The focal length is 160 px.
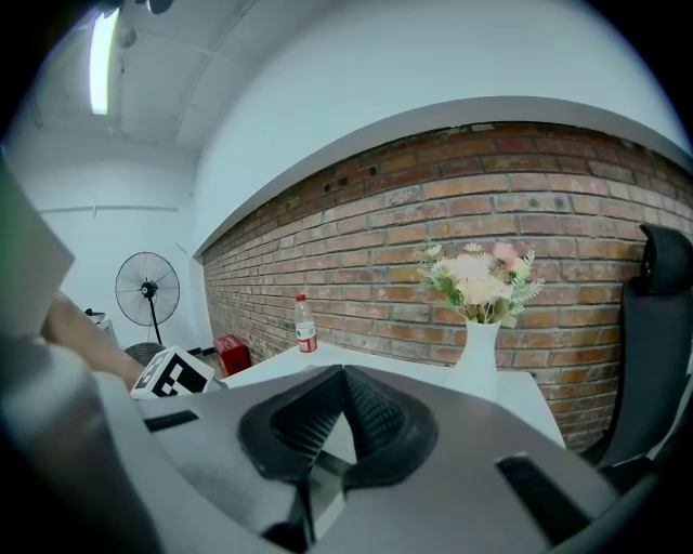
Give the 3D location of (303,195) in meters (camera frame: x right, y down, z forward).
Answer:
(-0.188, -0.373, 0.643)

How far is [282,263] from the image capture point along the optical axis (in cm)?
75.5

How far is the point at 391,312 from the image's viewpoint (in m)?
0.48

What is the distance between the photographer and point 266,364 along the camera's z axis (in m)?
0.47

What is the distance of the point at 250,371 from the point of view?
0.42 metres

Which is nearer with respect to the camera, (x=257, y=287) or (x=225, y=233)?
(x=257, y=287)

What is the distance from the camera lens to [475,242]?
0.35 meters

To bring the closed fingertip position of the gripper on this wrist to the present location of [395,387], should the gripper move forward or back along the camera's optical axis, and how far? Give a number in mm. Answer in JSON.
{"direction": "back", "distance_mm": 32}

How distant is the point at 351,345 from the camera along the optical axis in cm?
57.6

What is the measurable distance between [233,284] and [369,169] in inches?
48.71

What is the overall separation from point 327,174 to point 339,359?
68.2 centimetres

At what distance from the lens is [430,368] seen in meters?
0.41

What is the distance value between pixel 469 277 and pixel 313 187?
63.7cm

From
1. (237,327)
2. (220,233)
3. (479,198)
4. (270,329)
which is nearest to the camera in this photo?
(479,198)

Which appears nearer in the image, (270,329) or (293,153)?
(293,153)

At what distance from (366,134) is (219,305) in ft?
6.13

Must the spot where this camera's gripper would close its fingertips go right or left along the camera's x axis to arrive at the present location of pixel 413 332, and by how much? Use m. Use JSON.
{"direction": "right", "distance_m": 0.201}

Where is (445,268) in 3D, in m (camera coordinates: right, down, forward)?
(0.162, -0.021, 0.246)

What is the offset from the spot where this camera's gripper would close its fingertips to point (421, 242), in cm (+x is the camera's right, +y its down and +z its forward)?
(21.3, -16.1, 31.7)

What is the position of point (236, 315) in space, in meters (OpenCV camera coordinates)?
(-0.896, 0.272, 1.162)

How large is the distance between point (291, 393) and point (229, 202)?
1121mm

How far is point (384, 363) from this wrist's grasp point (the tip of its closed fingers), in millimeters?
434

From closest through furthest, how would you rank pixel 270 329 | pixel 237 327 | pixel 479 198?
pixel 479 198
pixel 270 329
pixel 237 327

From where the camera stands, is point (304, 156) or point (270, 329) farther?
point (270, 329)

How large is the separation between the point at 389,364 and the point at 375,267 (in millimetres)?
302

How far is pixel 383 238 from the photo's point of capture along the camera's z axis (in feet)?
1.57

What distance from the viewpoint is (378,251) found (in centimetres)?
49.2
